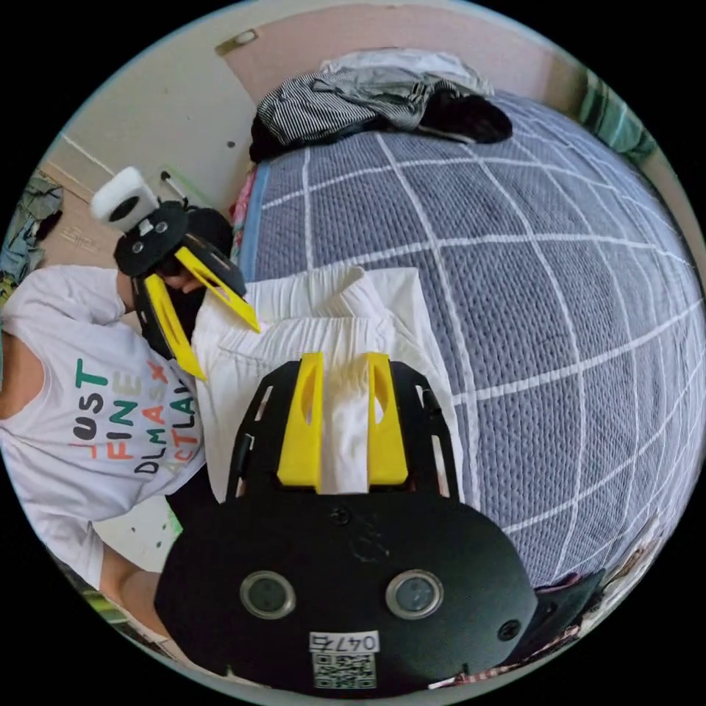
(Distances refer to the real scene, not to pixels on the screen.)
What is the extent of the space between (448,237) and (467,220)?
0.047 m

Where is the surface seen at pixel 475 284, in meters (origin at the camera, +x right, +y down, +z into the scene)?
(0.137, -0.082, 0.203)

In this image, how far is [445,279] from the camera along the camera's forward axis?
0.693 ft

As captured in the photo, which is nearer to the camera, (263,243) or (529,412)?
(529,412)

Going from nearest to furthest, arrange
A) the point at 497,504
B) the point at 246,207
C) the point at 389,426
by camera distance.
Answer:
1. the point at 389,426
2. the point at 497,504
3. the point at 246,207

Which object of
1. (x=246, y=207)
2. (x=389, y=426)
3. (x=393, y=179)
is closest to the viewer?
(x=389, y=426)

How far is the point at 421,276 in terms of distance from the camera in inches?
8.61

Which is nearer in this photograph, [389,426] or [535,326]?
[389,426]

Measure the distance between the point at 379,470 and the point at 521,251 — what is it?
30.1 centimetres

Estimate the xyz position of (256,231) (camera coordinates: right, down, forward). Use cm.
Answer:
(-16.6, -21.2, 28.7)

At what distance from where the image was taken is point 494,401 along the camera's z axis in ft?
0.601

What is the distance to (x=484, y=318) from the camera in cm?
19.6

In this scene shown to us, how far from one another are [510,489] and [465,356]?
0.533ft

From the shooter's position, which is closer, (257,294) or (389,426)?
(389,426)

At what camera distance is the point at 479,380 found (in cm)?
18.9

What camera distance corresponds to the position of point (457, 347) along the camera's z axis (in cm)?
19.9

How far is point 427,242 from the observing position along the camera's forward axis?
0.221 meters

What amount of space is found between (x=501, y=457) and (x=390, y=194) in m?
0.364

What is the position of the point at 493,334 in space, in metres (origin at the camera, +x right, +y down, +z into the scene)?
(0.149, -0.025, 0.192)

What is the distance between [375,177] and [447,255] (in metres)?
0.186

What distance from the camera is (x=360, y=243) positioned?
0.784ft

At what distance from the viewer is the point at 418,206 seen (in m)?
0.232

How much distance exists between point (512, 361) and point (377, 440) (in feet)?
0.648
